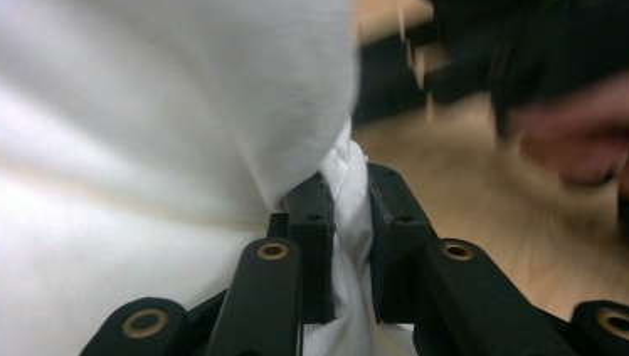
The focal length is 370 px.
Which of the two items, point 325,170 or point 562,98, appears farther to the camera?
point 562,98

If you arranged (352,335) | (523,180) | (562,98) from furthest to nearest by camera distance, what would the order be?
(523,180) > (562,98) > (352,335)

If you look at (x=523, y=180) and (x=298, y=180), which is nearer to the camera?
(x=298, y=180)

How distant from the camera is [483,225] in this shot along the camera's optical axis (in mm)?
200

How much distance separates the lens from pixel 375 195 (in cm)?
8.7

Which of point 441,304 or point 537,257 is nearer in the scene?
point 441,304

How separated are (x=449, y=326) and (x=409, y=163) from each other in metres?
0.178

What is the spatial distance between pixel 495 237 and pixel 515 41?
0.105 meters

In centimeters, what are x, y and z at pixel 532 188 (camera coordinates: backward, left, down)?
(-22.0, -13.1, 0.7)

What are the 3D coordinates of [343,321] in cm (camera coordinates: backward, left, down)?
(-8.5, -0.7, 3.4)

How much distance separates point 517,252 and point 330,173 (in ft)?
0.469

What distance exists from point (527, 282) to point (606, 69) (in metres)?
0.104

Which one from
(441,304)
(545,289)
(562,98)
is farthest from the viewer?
(545,289)

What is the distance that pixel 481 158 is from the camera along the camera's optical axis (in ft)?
0.769

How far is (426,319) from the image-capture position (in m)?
0.070

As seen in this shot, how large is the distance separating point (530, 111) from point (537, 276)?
0.089 meters

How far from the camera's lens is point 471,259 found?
0.067m

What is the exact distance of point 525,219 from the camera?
0.671ft

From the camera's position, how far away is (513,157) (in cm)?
23.6

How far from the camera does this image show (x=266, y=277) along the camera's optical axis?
2.47 inches

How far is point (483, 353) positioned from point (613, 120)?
0.432 feet

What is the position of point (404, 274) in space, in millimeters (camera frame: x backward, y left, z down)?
(-76, -19, 20)

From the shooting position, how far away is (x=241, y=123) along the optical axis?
0.107 m
